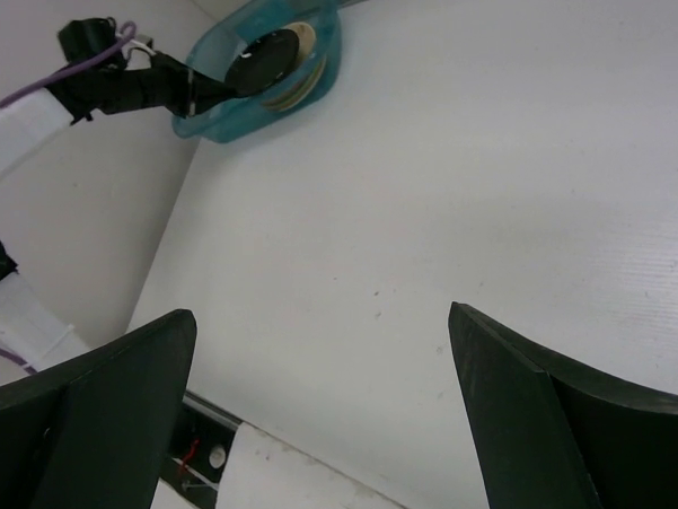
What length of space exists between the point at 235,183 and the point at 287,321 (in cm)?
30.6

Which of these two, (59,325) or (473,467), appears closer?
(473,467)

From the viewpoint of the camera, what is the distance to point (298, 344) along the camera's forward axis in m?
0.590

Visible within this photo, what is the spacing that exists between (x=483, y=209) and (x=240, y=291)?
38.4 cm

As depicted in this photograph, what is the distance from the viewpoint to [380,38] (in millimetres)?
697

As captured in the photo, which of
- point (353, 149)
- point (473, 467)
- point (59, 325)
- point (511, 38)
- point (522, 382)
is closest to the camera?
point (522, 382)

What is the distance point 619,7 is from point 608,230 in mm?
260

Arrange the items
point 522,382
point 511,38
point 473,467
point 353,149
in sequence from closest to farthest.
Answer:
1. point 522,382
2. point 473,467
3. point 511,38
4. point 353,149

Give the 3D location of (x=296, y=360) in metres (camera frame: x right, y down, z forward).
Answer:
(-0.056, 0.139, 0.584)

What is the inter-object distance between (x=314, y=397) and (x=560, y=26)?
0.529m

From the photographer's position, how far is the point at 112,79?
56.5 cm

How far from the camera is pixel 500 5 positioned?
1.907 feet

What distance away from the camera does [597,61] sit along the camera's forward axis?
477mm

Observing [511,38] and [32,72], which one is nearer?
[511,38]

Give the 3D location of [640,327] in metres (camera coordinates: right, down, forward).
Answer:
(0.257, 0.063, 0.378)

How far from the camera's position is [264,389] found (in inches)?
23.56

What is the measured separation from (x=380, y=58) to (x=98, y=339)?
0.708m

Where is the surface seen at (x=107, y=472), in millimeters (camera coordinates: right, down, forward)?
(-49, 46, 93)

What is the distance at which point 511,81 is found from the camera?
531 millimetres

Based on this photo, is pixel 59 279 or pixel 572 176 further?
pixel 59 279

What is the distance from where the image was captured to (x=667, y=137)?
414mm

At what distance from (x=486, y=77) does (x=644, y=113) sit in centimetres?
18.7

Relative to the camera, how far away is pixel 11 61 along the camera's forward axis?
697 millimetres
